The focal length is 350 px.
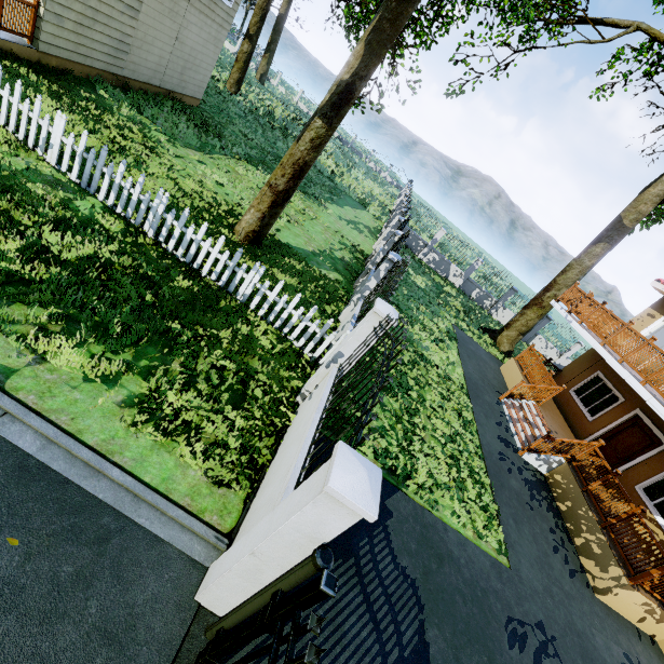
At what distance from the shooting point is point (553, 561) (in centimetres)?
788

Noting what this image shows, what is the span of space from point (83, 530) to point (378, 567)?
3.85 m

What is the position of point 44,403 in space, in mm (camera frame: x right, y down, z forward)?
(-3334, 823, 4038)

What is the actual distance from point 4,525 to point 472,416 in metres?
10.7

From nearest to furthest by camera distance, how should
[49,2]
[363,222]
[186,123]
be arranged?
[49,2], [186,123], [363,222]

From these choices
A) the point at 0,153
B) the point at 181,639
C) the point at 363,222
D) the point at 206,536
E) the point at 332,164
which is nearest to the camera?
the point at 181,639

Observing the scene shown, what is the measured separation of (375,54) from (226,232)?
510 centimetres

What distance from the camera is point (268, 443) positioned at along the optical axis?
213 inches

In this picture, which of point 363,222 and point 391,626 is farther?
point 363,222

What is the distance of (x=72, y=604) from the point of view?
3033 millimetres

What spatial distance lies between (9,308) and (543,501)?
40.8ft

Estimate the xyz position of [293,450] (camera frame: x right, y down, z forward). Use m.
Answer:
(-0.51, 1.56, 4.59)

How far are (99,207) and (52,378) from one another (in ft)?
13.1

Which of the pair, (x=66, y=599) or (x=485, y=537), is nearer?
(x=66, y=599)

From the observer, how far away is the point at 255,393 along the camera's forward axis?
5914 mm

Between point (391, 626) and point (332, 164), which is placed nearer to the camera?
point (391, 626)

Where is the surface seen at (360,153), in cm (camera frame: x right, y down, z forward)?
(386, -2453, 4716)

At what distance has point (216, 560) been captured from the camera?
3.78 m

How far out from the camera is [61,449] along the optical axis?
3.79 metres

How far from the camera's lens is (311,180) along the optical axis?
1984 centimetres

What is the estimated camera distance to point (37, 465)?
3568 mm

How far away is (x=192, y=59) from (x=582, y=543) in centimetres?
2116

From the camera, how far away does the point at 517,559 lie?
282 inches
